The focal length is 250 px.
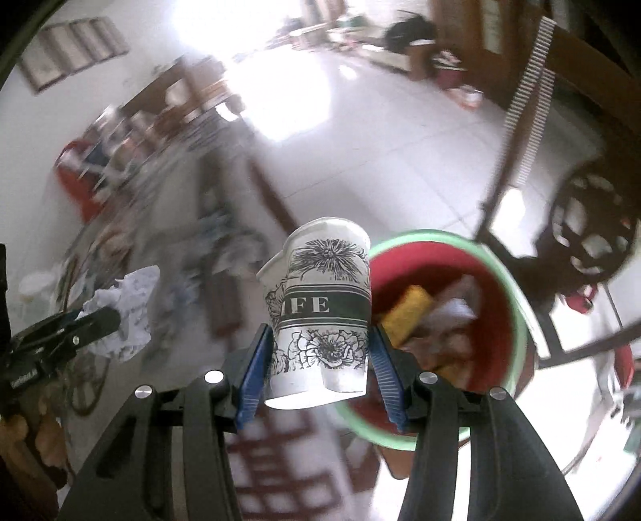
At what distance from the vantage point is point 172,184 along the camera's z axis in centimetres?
38.7

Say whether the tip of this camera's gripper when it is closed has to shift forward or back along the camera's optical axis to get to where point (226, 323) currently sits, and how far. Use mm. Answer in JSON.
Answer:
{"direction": "forward", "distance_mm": 93}

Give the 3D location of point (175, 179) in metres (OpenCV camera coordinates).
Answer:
(-0.281, -0.175, 0.394)

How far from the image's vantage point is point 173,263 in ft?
0.938

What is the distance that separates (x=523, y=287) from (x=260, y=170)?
1.800 ft

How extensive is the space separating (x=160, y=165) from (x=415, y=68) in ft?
7.365

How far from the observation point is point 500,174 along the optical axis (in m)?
0.321

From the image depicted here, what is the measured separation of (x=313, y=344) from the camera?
0.313 feet

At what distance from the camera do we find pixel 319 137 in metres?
1.536

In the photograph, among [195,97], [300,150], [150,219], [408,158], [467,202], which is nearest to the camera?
[150,219]

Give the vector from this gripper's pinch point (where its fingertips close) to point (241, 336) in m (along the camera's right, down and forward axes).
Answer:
(-0.073, 0.024, 0.082)

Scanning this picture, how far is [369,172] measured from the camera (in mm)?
1256

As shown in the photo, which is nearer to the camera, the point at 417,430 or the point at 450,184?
the point at 417,430

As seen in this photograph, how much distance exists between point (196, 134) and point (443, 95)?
1943 millimetres

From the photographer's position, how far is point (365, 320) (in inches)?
4.26

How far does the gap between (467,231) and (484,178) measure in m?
0.390

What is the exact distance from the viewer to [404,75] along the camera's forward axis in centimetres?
171.5

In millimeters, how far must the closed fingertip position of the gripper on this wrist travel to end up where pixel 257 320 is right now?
103

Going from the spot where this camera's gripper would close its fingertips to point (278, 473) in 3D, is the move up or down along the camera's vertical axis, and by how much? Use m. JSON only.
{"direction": "down", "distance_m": 0.126}

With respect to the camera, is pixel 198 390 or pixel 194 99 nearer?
pixel 198 390

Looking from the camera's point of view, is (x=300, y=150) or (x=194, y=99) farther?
(x=300, y=150)

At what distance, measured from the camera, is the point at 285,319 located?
0.341ft

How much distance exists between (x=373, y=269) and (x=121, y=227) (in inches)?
20.62

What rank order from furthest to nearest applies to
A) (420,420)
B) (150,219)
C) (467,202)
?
(467,202)
(150,219)
(420,420)

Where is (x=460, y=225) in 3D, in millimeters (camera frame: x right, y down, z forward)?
(631, -201, 976)

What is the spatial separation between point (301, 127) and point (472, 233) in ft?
4.717

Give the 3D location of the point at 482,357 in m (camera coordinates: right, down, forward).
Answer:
(0.227, 0.123, 0.277)
